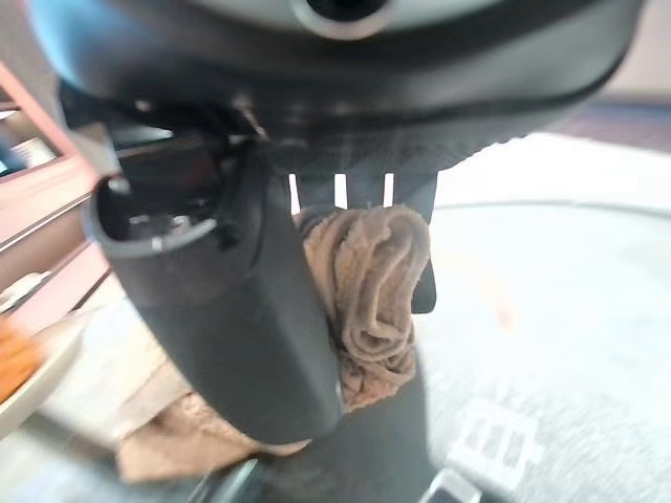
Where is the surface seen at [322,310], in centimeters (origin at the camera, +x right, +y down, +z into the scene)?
(-0.3, 1.2, 7.8)

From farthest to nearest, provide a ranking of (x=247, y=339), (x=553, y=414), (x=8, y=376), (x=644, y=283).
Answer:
1. (x=8, y=376)
2. (x=644, y=283)
3. (x=553, y=414)
4. (x=247, y=339)

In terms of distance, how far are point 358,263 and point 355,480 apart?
0.290 ft

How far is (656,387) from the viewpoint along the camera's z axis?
0.099 m

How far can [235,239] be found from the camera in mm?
52

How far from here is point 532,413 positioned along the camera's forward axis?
0.352 feet

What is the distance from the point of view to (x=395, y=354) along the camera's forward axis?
0.093 metres

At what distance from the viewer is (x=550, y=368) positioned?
0.382ft

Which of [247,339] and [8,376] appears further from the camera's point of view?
[8,376]

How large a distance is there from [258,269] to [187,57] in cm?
3.3

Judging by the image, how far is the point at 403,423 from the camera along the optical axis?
0.412 ft

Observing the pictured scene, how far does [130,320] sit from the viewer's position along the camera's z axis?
1.100 ft

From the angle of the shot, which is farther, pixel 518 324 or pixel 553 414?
pixel 518 324

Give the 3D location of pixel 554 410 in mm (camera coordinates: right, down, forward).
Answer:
(73, 50, 105)

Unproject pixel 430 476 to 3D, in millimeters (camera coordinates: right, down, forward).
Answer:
(32, 72, 106)

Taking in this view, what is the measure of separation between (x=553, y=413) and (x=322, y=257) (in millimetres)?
94

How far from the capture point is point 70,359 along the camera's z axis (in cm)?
30.6

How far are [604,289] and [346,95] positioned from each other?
0.479 ft

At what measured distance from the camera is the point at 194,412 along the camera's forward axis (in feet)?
0.452

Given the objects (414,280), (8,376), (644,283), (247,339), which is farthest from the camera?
(8,376)

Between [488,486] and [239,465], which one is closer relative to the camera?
[488,486]

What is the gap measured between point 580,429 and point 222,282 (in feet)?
0.379

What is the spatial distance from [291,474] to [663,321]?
0.508 feet
